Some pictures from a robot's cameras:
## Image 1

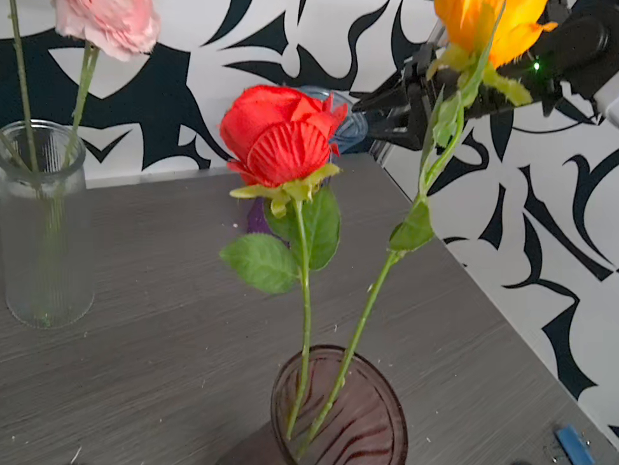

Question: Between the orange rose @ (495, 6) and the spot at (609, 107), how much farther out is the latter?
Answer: 9.9 centimetres

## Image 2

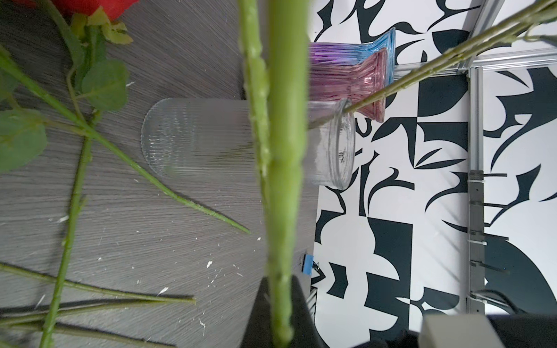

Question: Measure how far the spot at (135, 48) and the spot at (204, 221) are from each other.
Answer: 20.9 centimetres

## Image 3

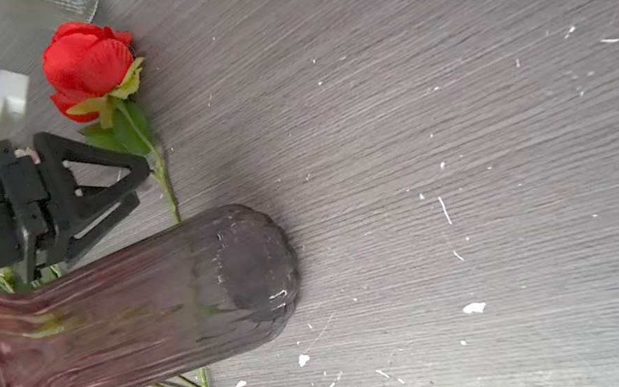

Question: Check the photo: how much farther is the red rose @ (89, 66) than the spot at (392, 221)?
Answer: 8.5 centimetres

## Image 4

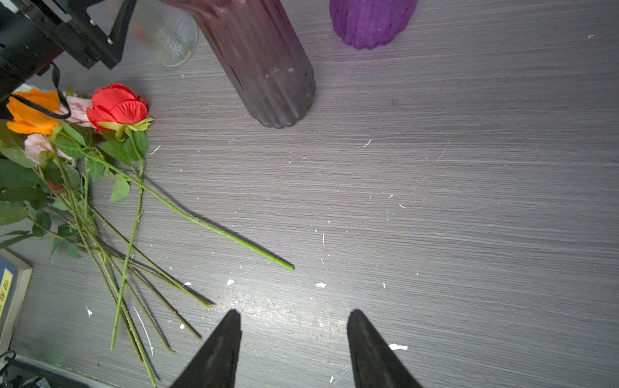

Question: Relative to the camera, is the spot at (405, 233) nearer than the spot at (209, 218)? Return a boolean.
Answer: true

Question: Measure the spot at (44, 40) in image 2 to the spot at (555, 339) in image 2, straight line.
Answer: 30.3 centimetres

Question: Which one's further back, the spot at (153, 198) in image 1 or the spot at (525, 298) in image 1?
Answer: the spot at (525, 298) in image 1

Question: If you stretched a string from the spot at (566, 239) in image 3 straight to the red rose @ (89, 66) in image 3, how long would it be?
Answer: 36.3 centimetres

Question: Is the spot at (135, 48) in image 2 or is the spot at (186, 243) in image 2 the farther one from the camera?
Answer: the spot at (186, 243) in image 2

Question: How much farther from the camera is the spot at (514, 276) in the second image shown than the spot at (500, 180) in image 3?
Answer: 36.9 centimetres

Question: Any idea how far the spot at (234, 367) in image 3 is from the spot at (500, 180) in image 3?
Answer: 25.7 centimetres

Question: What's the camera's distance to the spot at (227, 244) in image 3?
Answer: 29.9 centimetres

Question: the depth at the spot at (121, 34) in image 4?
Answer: 25.5 centimetres

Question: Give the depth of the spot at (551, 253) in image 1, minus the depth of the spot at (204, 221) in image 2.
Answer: 42.2 centimetres

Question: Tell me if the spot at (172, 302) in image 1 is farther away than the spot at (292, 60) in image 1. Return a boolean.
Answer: false

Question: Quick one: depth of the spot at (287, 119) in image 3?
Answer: 33.5 centimetres

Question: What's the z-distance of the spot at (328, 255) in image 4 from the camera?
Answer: 29.7 centimetres

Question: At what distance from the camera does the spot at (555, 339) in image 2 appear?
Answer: 7.4 centimetres

